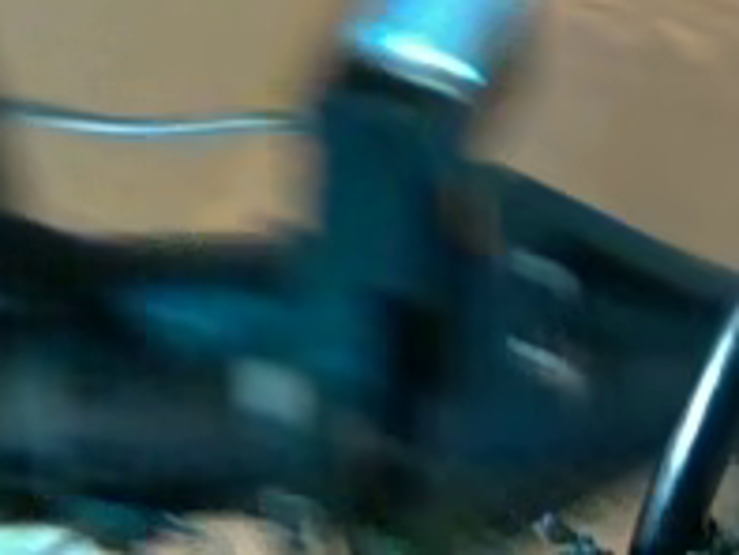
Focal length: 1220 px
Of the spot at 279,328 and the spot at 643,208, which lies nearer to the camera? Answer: The spot at 279,328 and the spot at 643,208 differ in depth, and the closer of them is the spot at 279,328.
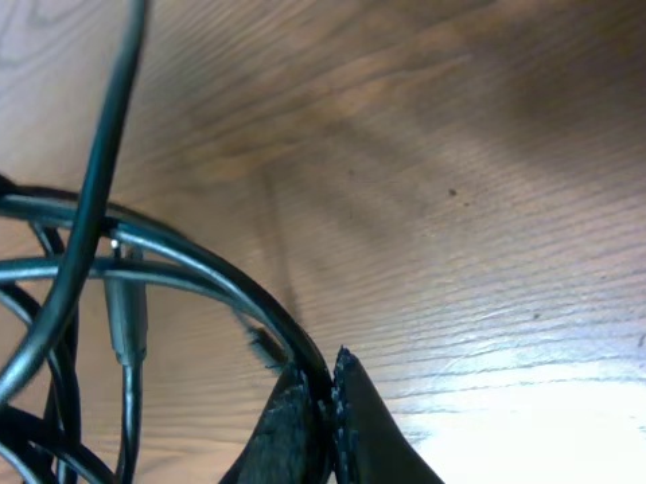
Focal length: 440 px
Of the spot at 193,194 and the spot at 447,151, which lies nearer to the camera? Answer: The spot at 193,194 and the spot at 447,151 differ in depth, and the closer of them is the spot at 447,151.
